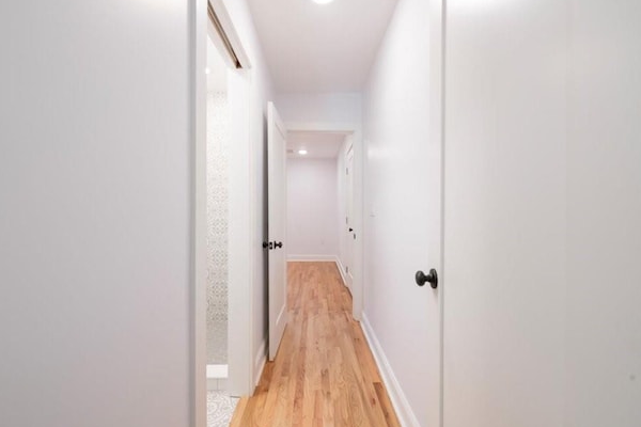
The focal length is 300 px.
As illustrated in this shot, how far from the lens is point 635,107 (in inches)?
14.9

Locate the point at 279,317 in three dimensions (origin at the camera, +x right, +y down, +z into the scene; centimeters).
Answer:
(-37, 93, 273)

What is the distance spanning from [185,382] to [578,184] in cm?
107

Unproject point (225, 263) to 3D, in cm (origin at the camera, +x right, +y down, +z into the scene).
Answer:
(-79, 41, 252)

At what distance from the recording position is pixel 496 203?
662 millimetres

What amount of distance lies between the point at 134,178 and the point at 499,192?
80 centimetres

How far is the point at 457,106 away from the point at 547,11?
324 millimetres

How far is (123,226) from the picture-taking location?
0.63m

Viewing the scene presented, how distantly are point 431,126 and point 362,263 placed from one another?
2.42 metres

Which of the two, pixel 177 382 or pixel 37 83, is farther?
pixel 177 382

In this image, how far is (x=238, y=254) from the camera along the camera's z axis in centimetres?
190

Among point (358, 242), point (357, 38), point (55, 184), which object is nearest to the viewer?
point (55, 184)

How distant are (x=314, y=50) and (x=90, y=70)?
88.8 inches

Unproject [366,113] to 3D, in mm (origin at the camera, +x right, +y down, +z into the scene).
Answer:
(467, -1007, 3022)

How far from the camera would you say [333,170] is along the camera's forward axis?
23.1ft

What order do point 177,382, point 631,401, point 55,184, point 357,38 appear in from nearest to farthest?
point 631,401, point 55,184, point 177,382, point 357,38

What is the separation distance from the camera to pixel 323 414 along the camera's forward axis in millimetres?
1784

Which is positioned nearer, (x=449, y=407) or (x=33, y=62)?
(x=33, y=62)

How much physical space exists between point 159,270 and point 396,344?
1.60m

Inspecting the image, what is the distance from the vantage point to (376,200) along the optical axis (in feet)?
8.49

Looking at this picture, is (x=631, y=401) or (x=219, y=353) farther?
(x=219, y=353)

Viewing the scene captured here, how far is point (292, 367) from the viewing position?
91.2 inches

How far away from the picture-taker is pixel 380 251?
2.42m
